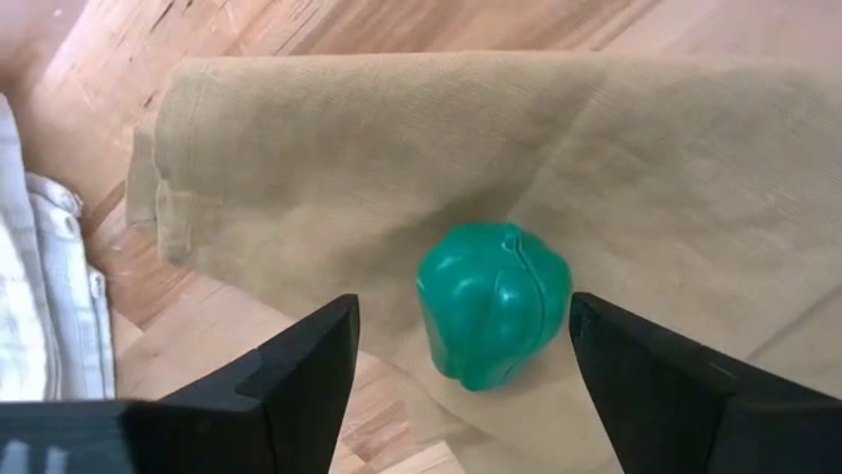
EE-frame delta to the crumpled brown bag @ column 684, row 171: 67 mm right, 29 mm up and 32 mm forward
